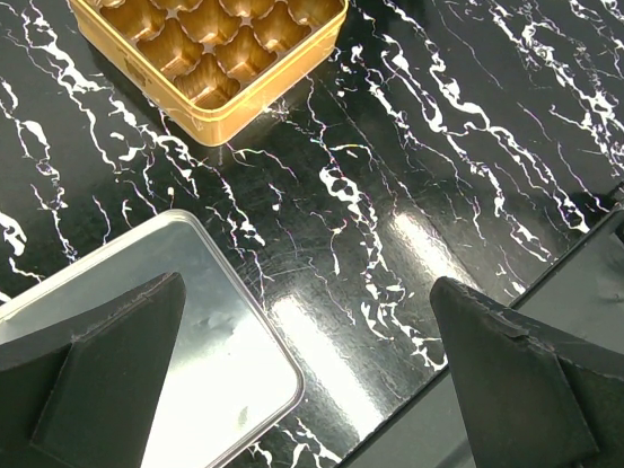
(1) farther from camera: the spot at pixel (x=481, y=415) than the spot at pixel (x=44, y=176)? Yes or no?
Solution: no
(2) Estimate how far from the lens the spot at pixel (x=149, y=345) is. In centimetres, please.
Solution: The spot at pixel (x=149, y=345) sits about 11.8 cm away.
(3) Please report the distance between the lens and the spot at pixel (x=248, y=210). In centimetres, please.
Solution: 38.0 cm from the camera.
(4) Find the depth of the spot at pixel (x=82, y=131). In centimetres, please.
Solution: It's about 37.2 cm away.
(5) From this vantage point, how far off is the spot at pixel (x=420, y=450), in centimetres?
Solution: It's 34.9 cm away.
(6) What is the distance between the camera and the spot at pixel (x=393, y=382), in centimetres?
Solution: Maybe 36.4 cm.
